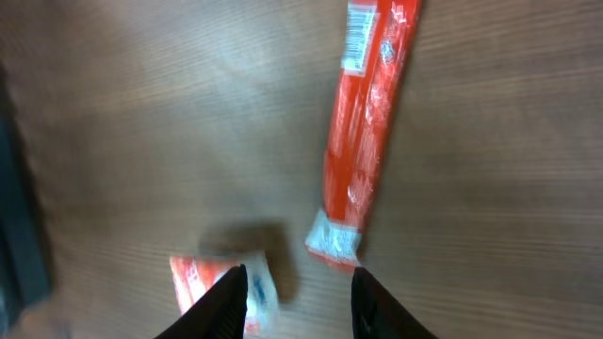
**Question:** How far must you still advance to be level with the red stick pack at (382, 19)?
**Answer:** Approximately 9.5 centimeters

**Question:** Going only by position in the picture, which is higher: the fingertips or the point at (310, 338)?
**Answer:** The fingertips

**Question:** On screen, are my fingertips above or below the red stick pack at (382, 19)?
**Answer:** Below

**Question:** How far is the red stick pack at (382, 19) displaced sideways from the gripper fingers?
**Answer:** Right by 4.1 centimeters

